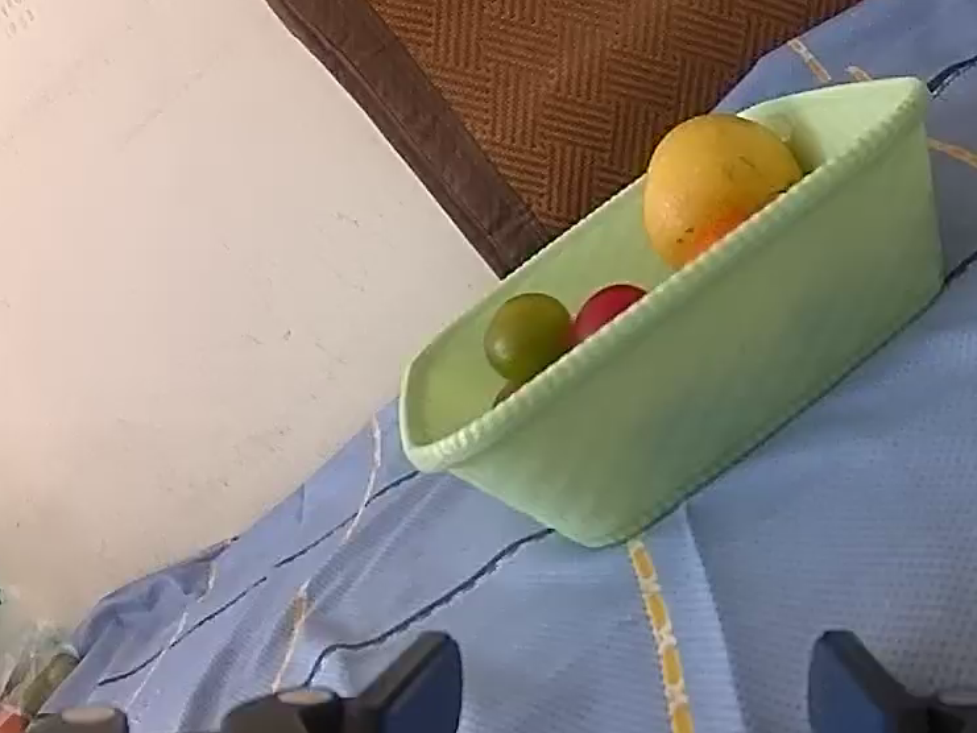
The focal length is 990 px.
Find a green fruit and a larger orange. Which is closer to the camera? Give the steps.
Green fruit: pixel (524, 339), depth ≈ 28.6 cm
Larger orange: pixel (715, 172), depth ≈ 32.2 cm
Compare the depths: 28.6 < 32.2
Closer to the camera: green fruit
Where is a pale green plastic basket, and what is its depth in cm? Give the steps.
Location: (729, 344)
Opposite edges: (472, 483), (925, 136)
Size in the image = √((925 − 472)² + (483 − 136)²) = 571 px
True size ≈ 14.5 cm
Depth = focal length × true size ÷ size in the image = 990 × 14.5 ÷ 571 = 25.1 cm
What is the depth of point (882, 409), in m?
0.227
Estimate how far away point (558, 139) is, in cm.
48.3
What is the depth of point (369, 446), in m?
0.530
